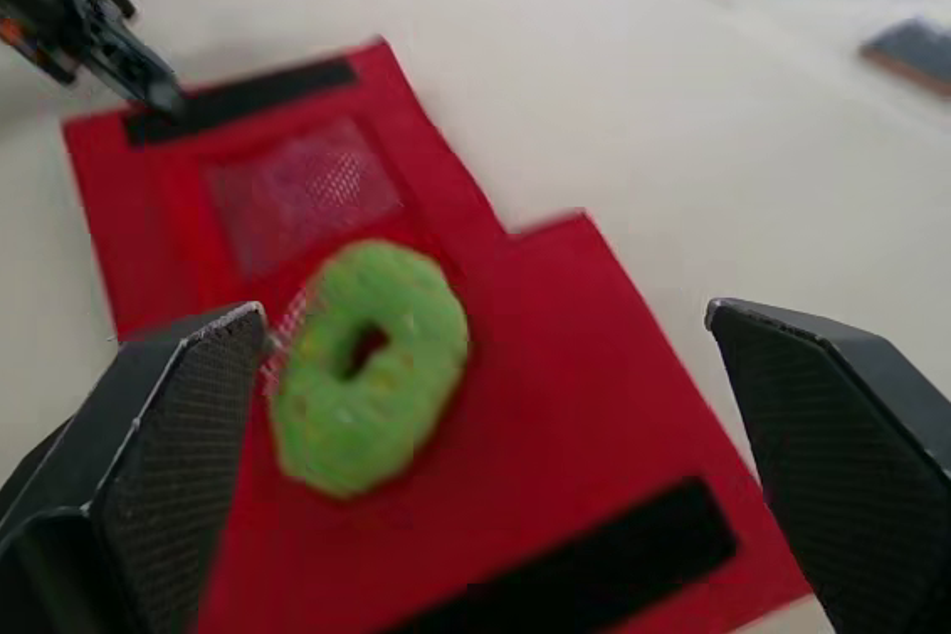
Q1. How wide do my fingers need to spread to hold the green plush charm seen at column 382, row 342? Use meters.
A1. I'd put it at 0.060 meters.

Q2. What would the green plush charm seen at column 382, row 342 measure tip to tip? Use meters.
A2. Somewhere around 0.097 meters.

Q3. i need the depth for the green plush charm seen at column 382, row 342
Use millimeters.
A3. About 248 millimeters.

